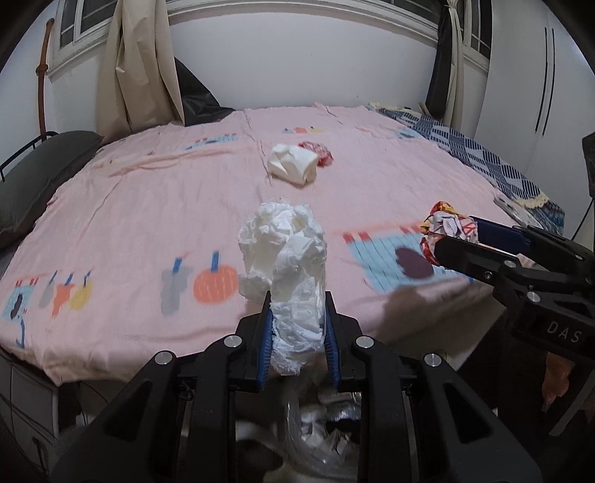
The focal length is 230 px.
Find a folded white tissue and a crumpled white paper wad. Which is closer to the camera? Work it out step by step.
Folded white tissue: pixel (293, 168), depth ≈ 32.7 cm
Crumpled white paper wad: pixel (286, 267), depth ≈ 10.1 cm
Compare the depths: 10.1 < 32.7
Closer to the camera: crumpled white paper wad
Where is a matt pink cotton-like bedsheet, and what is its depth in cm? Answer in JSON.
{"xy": [149, 207], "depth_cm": 30.8}
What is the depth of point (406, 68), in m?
0.837
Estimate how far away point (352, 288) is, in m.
0.205
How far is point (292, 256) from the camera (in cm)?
10.1
